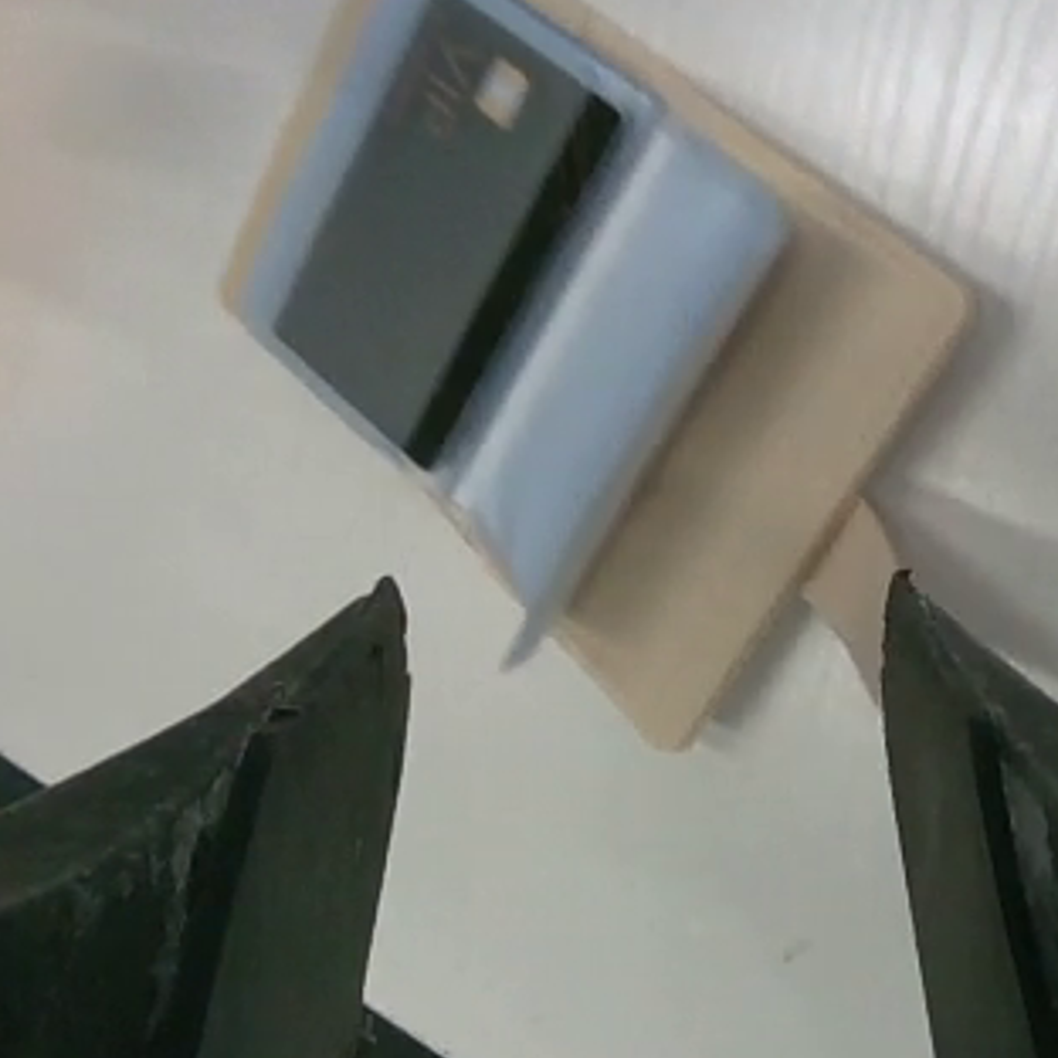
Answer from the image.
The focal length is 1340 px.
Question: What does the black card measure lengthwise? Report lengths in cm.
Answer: 8.4 centimetres or so.

